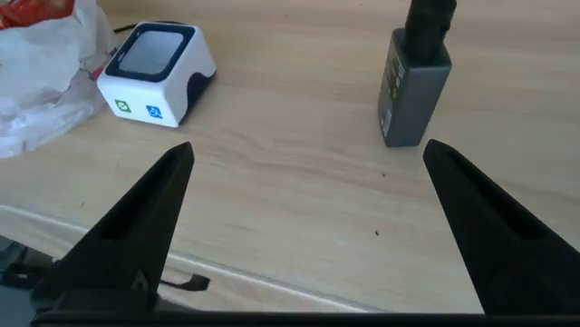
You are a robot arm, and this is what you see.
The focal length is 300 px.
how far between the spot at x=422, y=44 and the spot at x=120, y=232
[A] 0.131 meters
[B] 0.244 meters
[B]
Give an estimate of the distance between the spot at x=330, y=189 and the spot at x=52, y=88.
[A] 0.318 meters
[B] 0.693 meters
[A]
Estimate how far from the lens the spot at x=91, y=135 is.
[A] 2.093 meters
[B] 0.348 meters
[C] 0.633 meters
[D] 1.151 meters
[B]
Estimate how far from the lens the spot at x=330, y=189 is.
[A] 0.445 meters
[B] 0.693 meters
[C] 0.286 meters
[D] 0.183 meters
[C]
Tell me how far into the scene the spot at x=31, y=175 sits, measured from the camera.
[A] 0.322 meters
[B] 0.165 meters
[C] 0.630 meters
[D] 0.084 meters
[A]
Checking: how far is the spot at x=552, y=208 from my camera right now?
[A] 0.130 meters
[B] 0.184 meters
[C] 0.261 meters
[C]
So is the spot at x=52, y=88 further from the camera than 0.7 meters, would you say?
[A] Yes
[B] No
[B]
